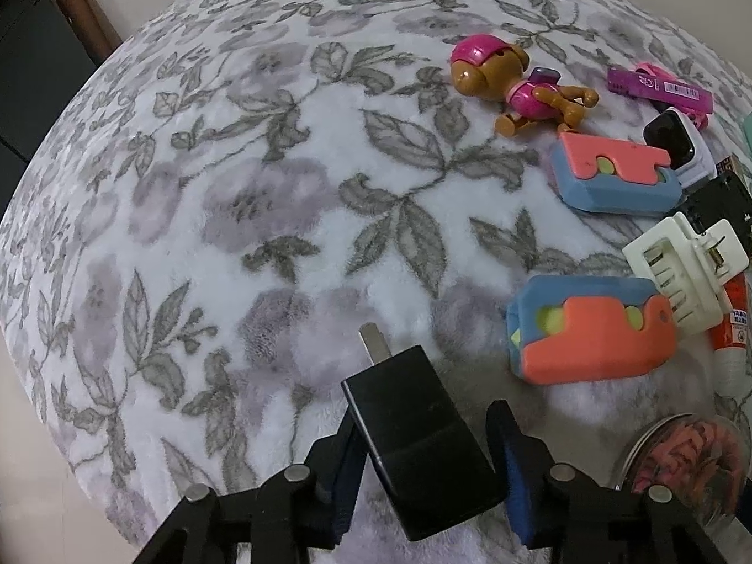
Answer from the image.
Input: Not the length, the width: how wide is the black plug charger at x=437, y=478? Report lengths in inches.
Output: Around 1.1in, I'd say.
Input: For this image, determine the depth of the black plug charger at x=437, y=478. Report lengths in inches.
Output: Approximately 3.5in.
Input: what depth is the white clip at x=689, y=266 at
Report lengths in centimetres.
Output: It's 10.7cm away.
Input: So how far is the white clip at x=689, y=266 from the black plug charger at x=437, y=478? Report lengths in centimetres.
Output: Somewhere around 12.5cm.
